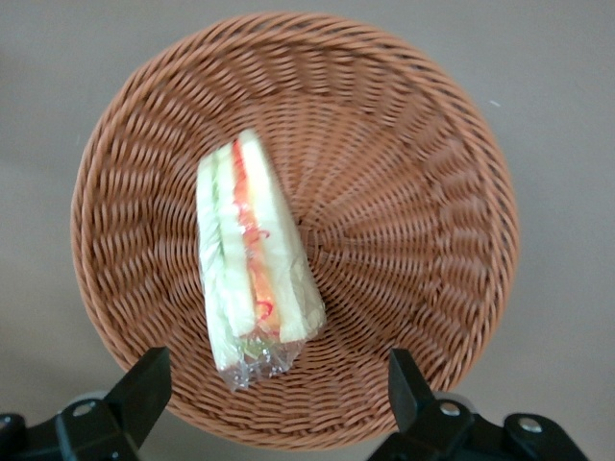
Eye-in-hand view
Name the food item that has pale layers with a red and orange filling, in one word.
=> Sandwich
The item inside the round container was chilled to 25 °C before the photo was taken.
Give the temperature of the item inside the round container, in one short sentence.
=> The item is at 25 °C.
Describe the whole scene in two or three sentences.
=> A round, brown woven basket sits on a plain grey surface, with a sandwich in clear plastic wrap lying inside it. Two black gripper fingers reach in from the bottom edge of the photo.
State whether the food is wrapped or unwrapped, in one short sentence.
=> The food is wrapped in clear plastic.
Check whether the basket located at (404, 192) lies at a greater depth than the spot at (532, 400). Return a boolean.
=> false
